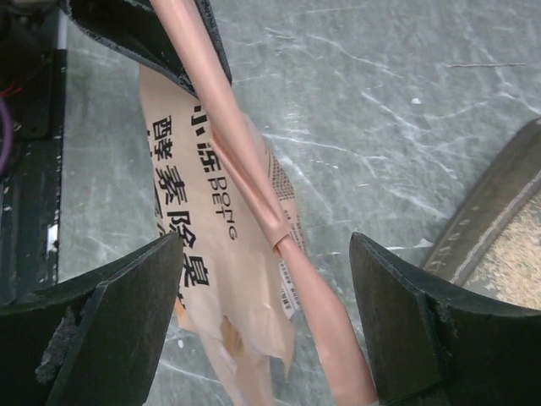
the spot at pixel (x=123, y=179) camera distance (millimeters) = 386
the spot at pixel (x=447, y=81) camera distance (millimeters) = 420
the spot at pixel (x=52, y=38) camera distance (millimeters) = 410
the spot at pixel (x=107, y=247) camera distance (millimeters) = 372
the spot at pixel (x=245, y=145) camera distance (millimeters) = 122
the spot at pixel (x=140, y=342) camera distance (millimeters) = 110
